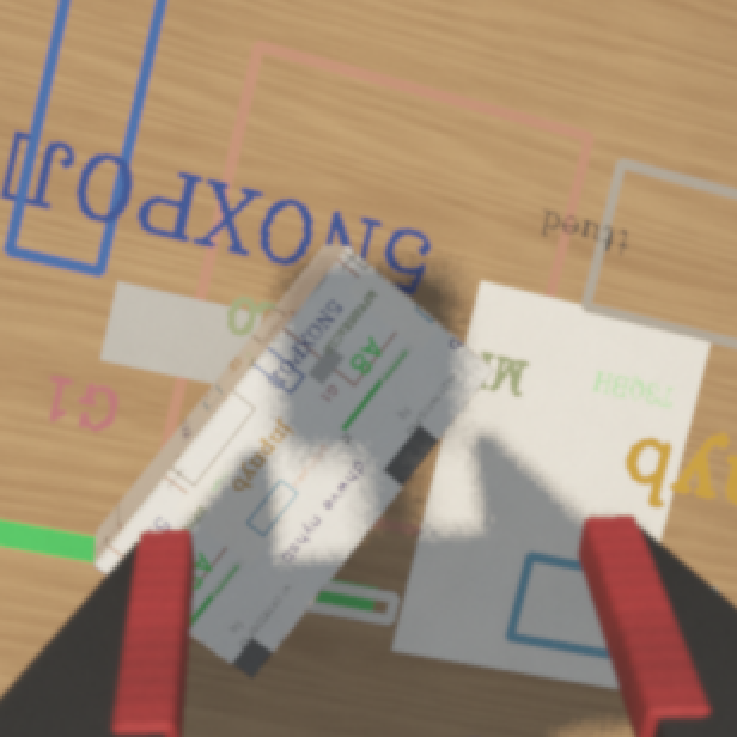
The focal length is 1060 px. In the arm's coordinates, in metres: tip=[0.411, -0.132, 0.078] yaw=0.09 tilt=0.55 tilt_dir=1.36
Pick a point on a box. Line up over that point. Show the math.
Box: pixel (297, 451)
Spot straight below the gripper: (253, 392)
Error right in the image: about 0.011 m
Error up in the image: about -0.014 m
Image right, in the arm's axes = (cos(yaw), sin(yaw)) = (cos(0.09), sin(0.09)) = (0.996, 0.090)
Image up, in the arm's axes = (-sin(yaw), cos(yaw)) = (-0.090, 0.996)
Move = error right * image right + error up * image up = 0.011 * (0.996, 0.090) + (-0.014) * (-0.090, 0.996) = (0.012, -0.013) m
Goal = tip + move = (0.411, -0.132) + (0.012, -0.013) = (0.423, -0.145) m
Distance to move = sqrt(0.012^2 + (-0.013)^2) = 0.018 m
Lined up before the move (within 0.02 m)? 0.018 < 0.02, so yes
